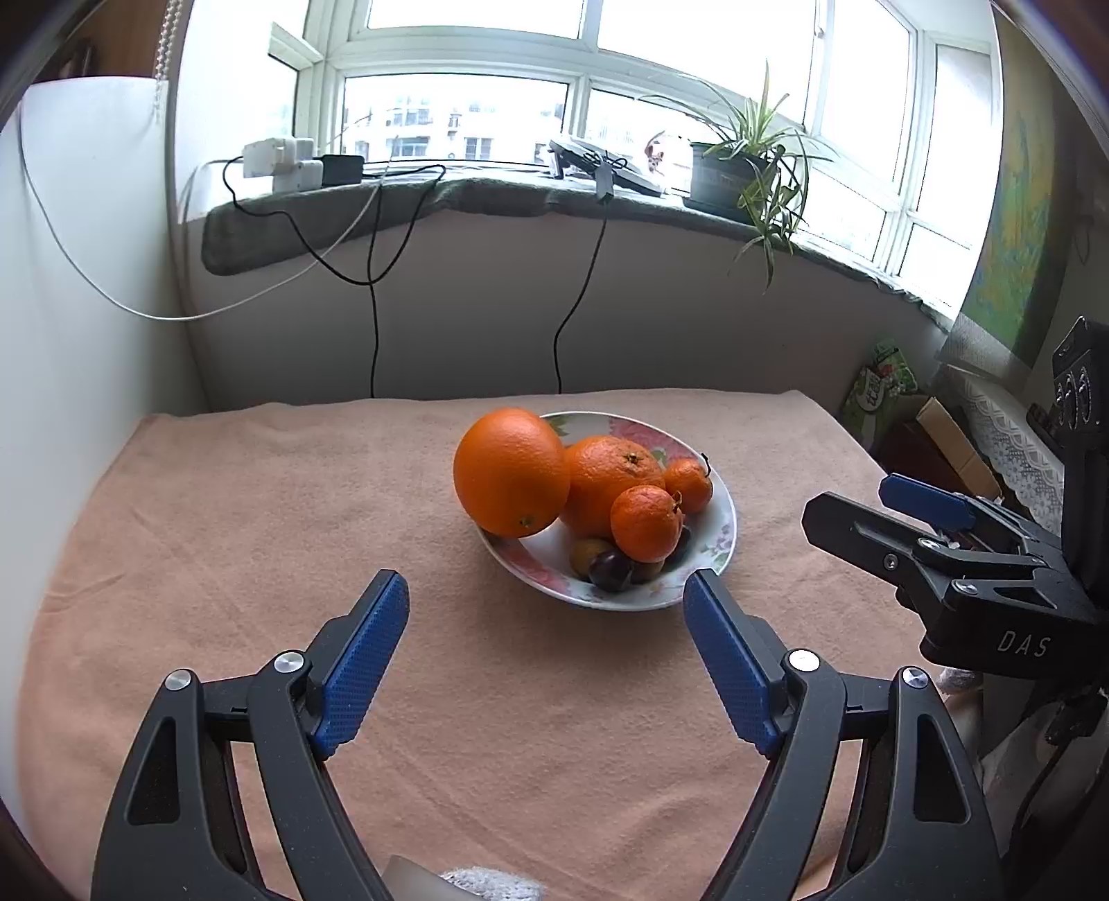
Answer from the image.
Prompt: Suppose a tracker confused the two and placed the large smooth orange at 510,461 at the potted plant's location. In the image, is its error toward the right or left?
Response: Right

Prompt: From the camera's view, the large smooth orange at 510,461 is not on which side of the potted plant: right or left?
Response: Right

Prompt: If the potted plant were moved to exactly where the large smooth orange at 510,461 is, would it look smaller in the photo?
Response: No

